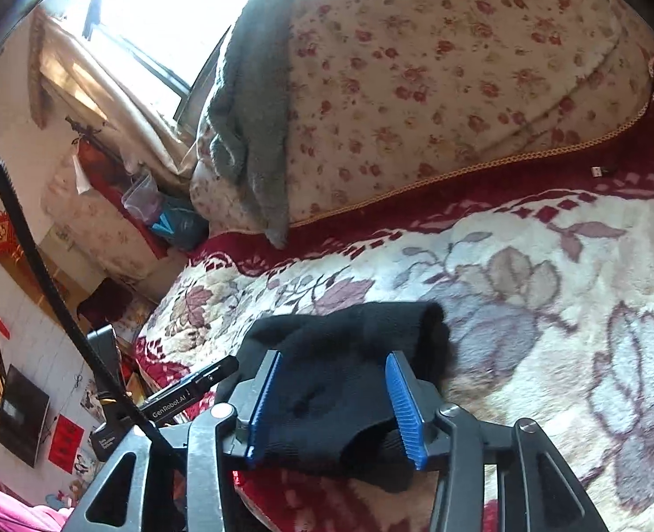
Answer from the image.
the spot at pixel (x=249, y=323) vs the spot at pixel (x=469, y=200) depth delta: 0.163 m
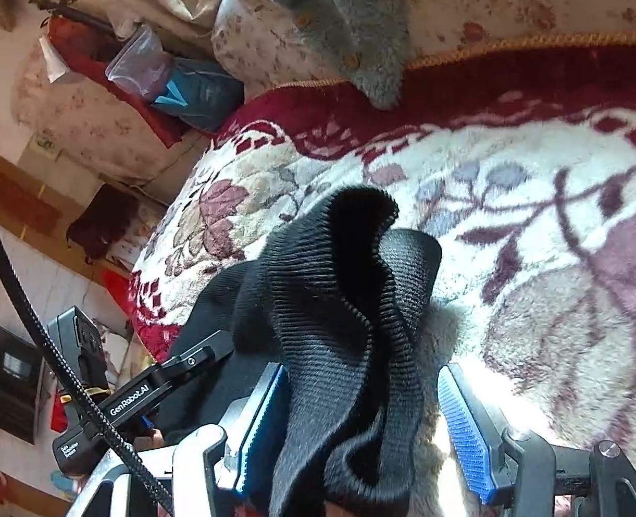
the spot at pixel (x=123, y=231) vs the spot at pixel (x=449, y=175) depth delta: 1.051 m
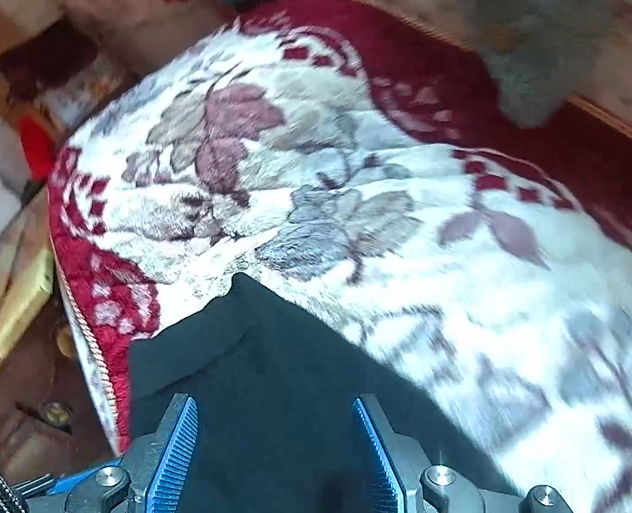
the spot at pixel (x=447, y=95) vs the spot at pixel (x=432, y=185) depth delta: 0.054 m
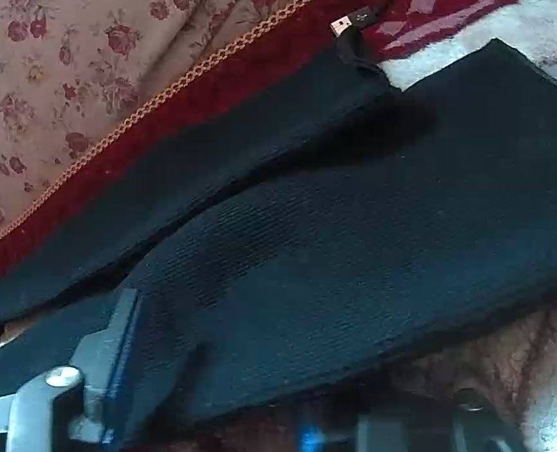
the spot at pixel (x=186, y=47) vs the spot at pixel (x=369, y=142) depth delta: 0.160 m
